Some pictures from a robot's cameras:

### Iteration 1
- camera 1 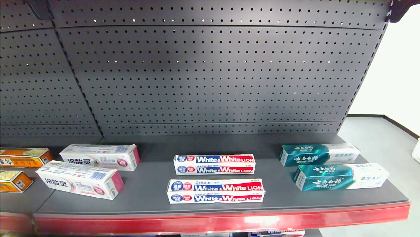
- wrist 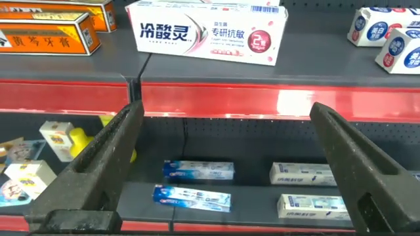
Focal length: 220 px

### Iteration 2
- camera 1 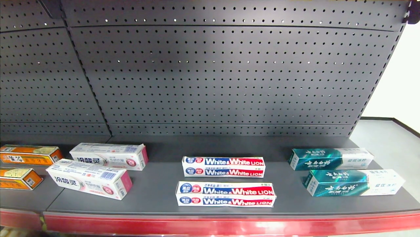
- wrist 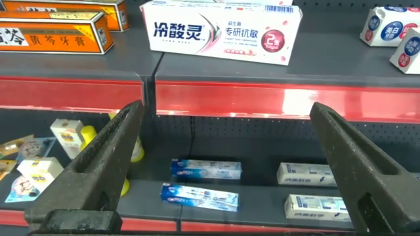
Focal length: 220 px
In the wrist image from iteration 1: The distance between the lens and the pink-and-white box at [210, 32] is 0.262 metres.
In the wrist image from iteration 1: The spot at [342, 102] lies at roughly 0.248 metres from the camera.
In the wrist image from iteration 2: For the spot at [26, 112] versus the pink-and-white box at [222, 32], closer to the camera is the pink-and-white box at [222, 32].
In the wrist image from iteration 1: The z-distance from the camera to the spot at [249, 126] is 0.735 metres.
